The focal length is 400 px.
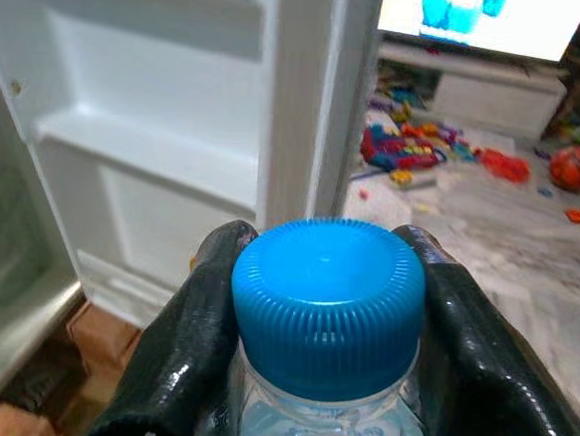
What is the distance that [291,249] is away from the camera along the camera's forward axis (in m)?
0.073

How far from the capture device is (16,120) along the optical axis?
1.570 feet

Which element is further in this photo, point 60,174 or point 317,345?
point 60,174

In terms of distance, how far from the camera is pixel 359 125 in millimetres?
379

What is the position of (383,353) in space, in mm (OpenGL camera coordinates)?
(14, -21, -62)

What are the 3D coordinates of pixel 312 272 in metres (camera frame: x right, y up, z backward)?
(0.004, -0.009, -0.067)

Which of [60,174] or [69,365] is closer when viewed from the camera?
[60,174]

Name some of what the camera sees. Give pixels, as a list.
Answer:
- water bottle (327,317)

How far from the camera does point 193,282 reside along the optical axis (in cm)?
7.0

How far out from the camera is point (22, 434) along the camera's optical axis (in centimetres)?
63.4

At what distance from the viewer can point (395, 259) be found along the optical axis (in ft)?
0.230

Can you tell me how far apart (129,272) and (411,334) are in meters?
0.763

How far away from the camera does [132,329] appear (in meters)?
0.804

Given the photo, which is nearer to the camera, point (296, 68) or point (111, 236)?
point (296, 68)

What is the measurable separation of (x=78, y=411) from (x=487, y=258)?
4.101 ft

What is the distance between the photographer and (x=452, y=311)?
0.209 ft

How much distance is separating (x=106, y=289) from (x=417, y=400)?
775 millimetres

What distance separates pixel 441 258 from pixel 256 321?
0.037 m
